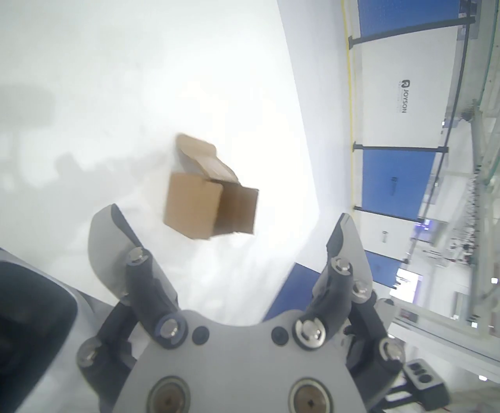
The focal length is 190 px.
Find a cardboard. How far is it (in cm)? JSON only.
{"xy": [209, 202], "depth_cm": 24.5}
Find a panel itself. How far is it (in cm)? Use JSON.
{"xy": [395, 176], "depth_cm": 299.5}
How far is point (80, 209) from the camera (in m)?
0.213
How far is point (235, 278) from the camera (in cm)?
46.6
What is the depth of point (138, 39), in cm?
21.6
